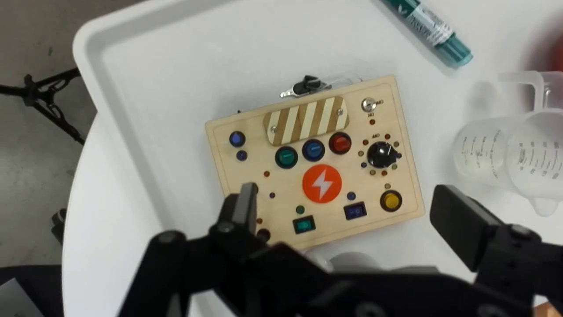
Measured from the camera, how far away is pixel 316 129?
0.308 metres

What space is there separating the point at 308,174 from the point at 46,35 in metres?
1.113

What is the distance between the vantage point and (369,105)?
1.019 ft

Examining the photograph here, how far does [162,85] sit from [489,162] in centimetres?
33.2

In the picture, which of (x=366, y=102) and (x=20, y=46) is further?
(x=20, y=46)

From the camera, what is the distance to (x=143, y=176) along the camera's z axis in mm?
327

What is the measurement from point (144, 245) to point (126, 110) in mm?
146

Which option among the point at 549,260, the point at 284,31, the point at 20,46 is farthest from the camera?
the point at 20,46

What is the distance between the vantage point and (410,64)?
13.58 inches

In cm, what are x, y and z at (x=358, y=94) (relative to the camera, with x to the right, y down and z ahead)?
(7.4, -6.2, 31.2)

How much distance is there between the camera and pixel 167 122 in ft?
1.111

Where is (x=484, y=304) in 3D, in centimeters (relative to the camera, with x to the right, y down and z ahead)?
(4.7, 3.3, 7.4)

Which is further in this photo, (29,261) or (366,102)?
(29,261)

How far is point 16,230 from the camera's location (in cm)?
108.1

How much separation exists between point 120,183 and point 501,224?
0.339m

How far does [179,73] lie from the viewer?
1.098 ft

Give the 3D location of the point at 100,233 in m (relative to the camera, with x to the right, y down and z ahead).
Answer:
(-0.196, 0.080, 0.349)

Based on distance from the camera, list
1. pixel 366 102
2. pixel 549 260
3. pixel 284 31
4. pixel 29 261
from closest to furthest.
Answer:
pixel 549 260 < pixel 366 102 < pixel 284 31 < pixel 29 261

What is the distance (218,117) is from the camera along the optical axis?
0.340 meters

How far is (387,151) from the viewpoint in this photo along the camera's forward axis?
0.313m

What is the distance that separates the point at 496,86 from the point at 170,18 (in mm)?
352

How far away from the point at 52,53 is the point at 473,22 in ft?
3.814
